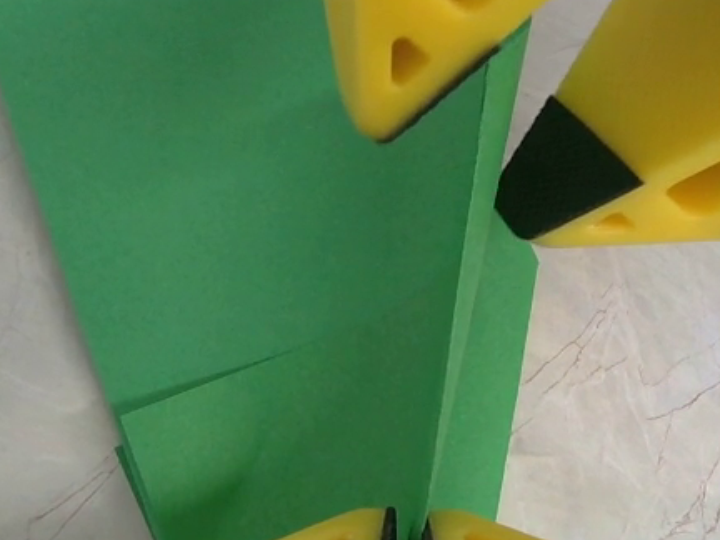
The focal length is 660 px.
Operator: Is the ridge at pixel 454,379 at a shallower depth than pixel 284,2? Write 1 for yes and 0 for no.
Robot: 1
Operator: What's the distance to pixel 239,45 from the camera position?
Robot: 0.148 m
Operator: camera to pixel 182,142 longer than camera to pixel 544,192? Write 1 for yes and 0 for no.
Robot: 1
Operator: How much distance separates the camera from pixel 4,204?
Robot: 0.121 m
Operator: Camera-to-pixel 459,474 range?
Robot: 0.123 m
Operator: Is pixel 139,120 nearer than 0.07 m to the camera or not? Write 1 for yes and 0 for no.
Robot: 0
